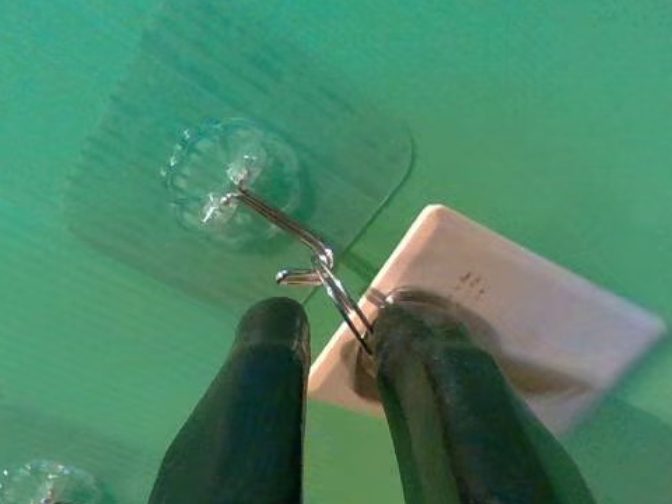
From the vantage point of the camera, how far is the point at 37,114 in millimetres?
111

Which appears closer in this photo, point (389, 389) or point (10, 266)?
point (389, 389)

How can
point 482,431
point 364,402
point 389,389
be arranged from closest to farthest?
point 482,431, point 389,389, point 364,402

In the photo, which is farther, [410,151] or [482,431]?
[410,151]

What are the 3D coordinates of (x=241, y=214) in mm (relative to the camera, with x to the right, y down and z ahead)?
(-21, -8, 127)

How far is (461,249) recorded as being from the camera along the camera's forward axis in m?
0.128

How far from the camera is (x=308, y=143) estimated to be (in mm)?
122

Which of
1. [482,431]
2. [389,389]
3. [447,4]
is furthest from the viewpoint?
[447,4]

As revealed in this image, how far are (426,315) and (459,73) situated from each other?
5.1 centimetres

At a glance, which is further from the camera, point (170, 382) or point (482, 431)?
point (170, 382)

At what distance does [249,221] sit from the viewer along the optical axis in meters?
0.128

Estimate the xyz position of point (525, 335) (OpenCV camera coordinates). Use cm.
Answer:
(4.5, 2.0, 13.6)

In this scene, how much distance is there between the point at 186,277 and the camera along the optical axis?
13.3cm

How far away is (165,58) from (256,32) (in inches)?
0.72

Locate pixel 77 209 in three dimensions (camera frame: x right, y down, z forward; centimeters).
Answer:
(-5.6, -0.9, 12.2)

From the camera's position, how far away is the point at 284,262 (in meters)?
0.134

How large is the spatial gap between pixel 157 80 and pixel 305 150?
1.30 inches

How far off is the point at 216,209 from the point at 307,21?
0.043m

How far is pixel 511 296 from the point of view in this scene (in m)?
0.132

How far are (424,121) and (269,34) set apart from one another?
0.121 ft

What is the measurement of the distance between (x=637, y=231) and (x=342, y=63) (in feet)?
0.273

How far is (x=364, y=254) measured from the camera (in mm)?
133

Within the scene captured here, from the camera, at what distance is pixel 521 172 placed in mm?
131
